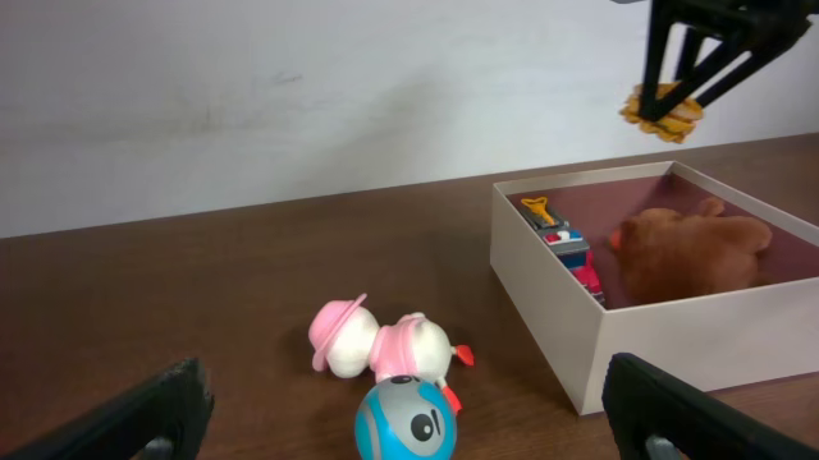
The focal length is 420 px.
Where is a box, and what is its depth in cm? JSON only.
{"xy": [730, 339], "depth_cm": 25.6}
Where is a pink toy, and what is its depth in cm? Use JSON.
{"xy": [405, 349], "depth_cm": 28.4}
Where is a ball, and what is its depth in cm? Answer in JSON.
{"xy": [405, 417], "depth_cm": 22.0}
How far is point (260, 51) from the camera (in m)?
0.523
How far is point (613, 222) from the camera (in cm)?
40.7
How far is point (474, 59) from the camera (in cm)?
57.5
